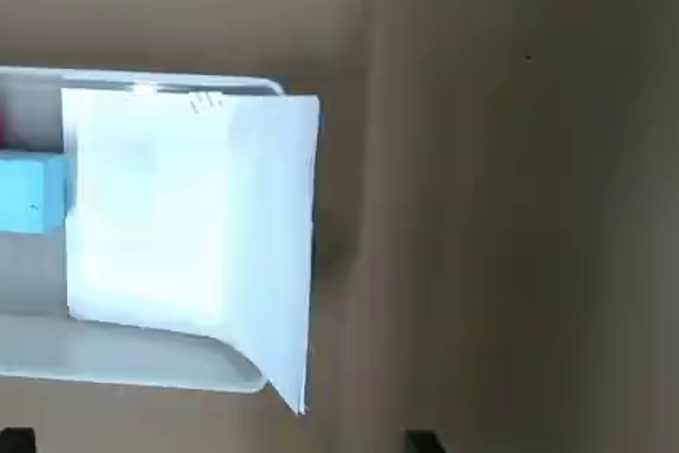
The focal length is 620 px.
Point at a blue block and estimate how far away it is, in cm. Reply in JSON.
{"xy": [16, 188], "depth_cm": 49.4}
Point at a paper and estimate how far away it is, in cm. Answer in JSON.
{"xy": [191, 224], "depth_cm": 56.1}
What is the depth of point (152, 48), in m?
0.525
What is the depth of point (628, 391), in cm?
58.7
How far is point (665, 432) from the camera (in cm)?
59.7
